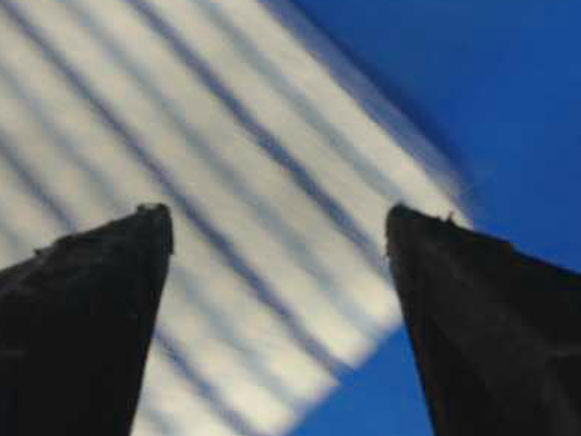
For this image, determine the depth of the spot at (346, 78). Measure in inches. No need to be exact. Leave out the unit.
10

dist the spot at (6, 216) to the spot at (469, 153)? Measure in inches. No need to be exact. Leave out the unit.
5

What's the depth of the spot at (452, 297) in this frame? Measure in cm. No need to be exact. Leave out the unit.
12

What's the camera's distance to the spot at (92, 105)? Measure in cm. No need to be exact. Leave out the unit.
27

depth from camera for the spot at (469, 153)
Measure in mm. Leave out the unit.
261

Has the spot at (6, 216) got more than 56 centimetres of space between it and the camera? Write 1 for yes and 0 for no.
0

